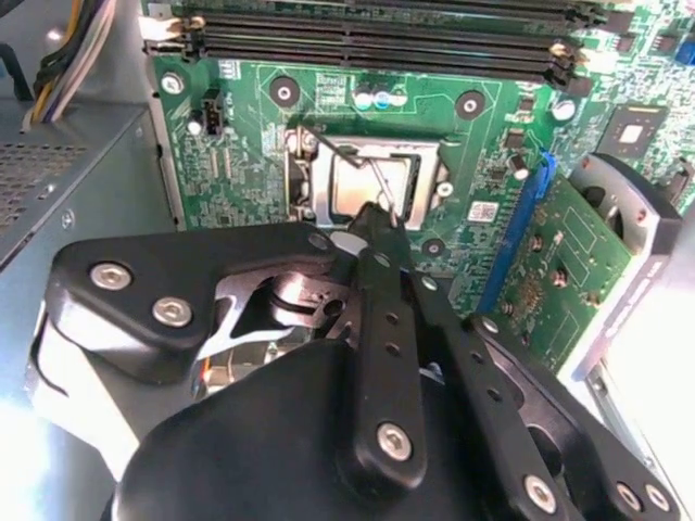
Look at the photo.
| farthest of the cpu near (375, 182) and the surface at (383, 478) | cpu near (375, 182) |
